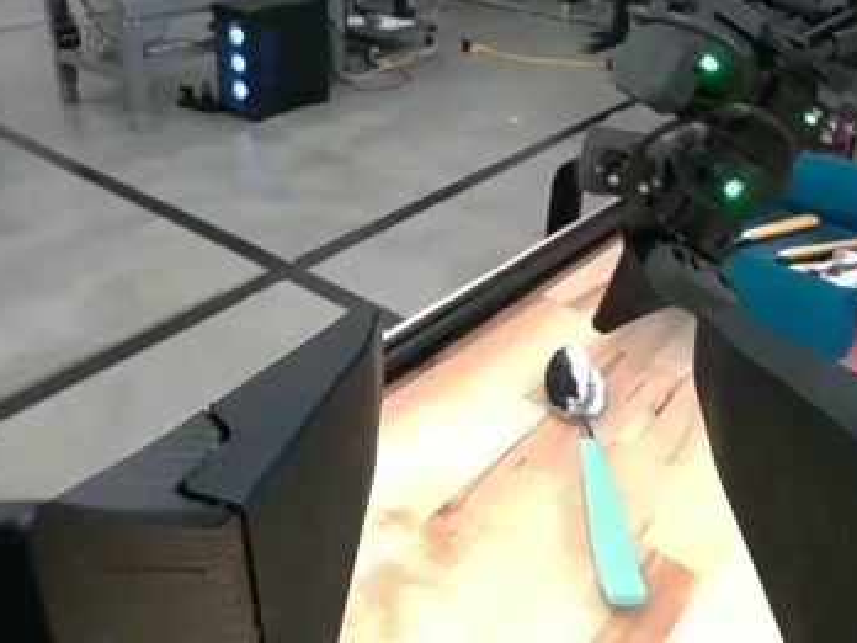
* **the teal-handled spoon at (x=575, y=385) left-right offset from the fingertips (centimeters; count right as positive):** 5.7
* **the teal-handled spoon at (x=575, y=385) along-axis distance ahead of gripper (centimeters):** 34.0
